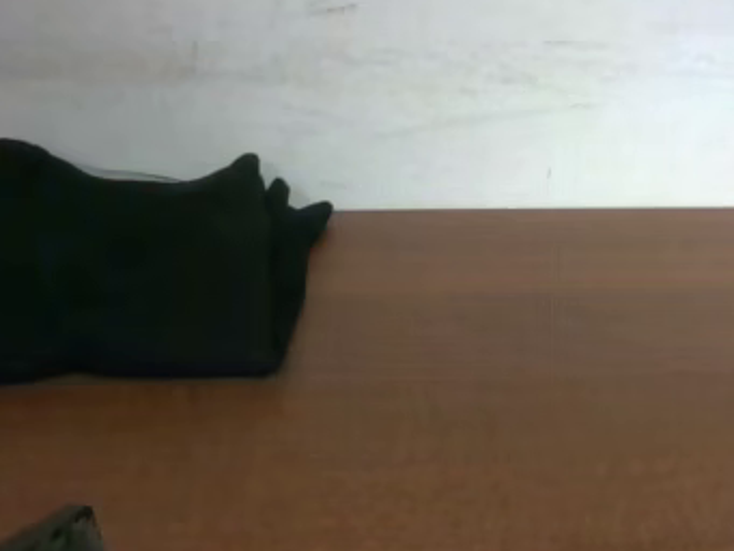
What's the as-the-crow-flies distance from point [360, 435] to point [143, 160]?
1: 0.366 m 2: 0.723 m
1
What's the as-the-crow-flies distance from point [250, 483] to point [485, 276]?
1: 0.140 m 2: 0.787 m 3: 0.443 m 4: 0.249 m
4
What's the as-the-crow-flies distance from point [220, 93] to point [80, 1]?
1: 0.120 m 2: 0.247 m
1
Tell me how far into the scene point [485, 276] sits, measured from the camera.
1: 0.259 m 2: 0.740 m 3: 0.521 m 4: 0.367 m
3
